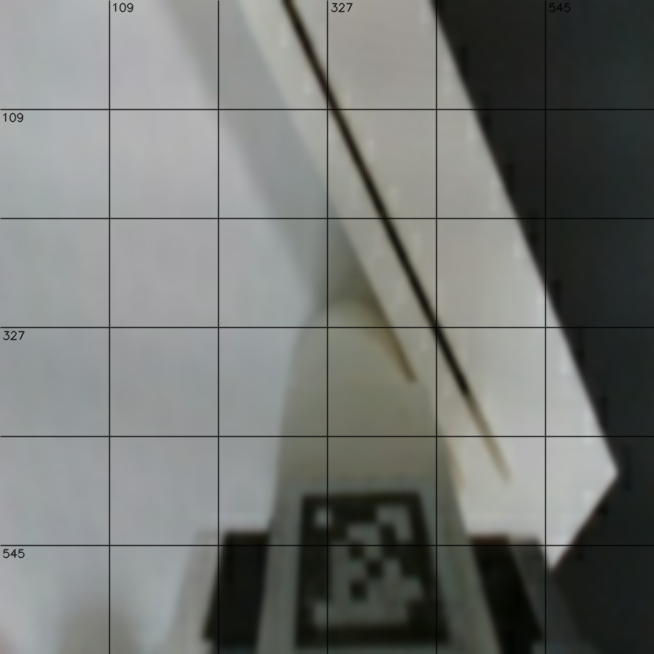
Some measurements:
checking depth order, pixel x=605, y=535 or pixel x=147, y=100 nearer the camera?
Looks like pixel x=147, y=100.
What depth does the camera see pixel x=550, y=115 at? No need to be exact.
It's 5 inches away.
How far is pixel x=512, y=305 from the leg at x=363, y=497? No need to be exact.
Best guess: 2 inches.
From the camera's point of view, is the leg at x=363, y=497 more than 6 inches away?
No
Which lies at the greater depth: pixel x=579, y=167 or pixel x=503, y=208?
Pixel x=579, y=167 lies farther out.
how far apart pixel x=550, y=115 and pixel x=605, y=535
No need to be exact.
That's roughly 3 inches.
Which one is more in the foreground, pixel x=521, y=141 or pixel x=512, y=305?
I'd say pixel x=512, y=305.
